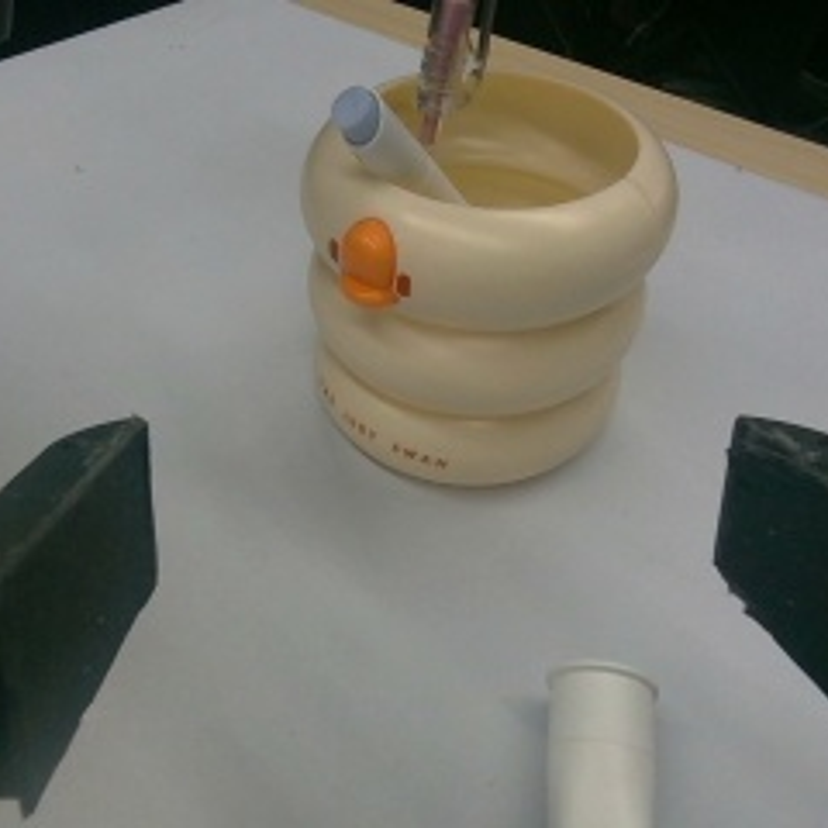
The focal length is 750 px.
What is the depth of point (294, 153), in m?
0.391
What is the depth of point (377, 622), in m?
0.209
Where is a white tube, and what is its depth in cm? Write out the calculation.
Position in the image: (598, 729)
Endpoints: (550, 745), (653, 745)
Size in the image = 653 − 550 = 103 px
Actual size ≈ 2.2 cm
Depth = focal length × actual size / size in the image = 750 × 2.2 / 103 = 16.0 cm
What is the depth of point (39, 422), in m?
0.262
